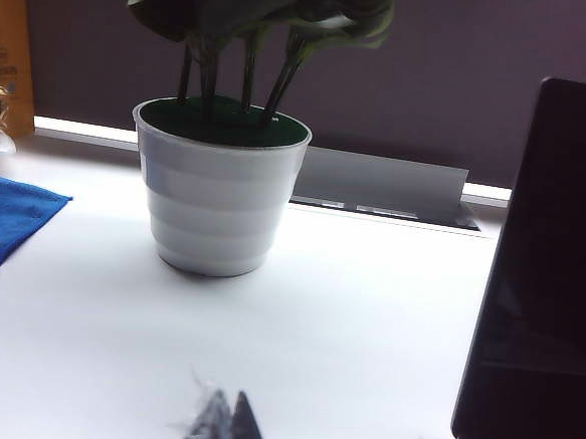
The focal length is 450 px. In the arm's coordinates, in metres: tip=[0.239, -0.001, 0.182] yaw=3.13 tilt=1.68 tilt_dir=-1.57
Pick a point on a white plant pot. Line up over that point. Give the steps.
White plant pot: pixel (217, 196)
Where the gripper would land: below the image
Gap right in the image: about -0.033 m
Gap up in the image: about 0.275 m
Image right, in the arm's axes = (cos(yaw), sin(yaw)) = (cos(3.13), sin(3.13)) = (-1.000, 0.012)
Image up, in the arm's axes = (-sin(yaw), cos(yaw)) = (-0.012, -1.000)
Move = gap right * image right + gap up * image up = -0.033 * (-1.000, 0.012) + 0.275 * (-0.012, -1.000) = (0.030, -0.275) m
Target = tip + move = (0.239, -0.001) + (0.030, -0.275) = (0.269, -0.276) m
Length of the move = sqrt(0.030^2 + (-0.275)^2) = 0.277 m
Lined up before moving (within 0.02 m)? 0.277 >= 0.02, so no
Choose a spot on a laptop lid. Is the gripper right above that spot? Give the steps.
Laptop lid: pixel (532, 286)
Where the gripper would land: below the image
Gap right in the image: about 0.144 m
Gap up in the image: about 0.134 m
Image right, in the arm's axes = (cos(yaw), sin(yaw)) = (cos(3.13), sin(3.13)) = (-1.000, 0.012)
Image up, in the arm's axes = (-sin(yaw), cos(yaw)) = (-0.012, -1.000)
Move = gap right * image right + gap up * image up = 0.144 * (-1.000, 0.012) + 0.134 * (-0.012, -1.000) = (-0.146, -0.132) m
Target = tip + move = (0.239, -0.001) + (-0.146, -0.132) = (0.093, -0.133) m
Length of the move = sqrt((-0.146)^2 + (-0.132)^2) = 0.197 m
Lined up (within 0.02 m)? 0.197 >= 0.02, so no
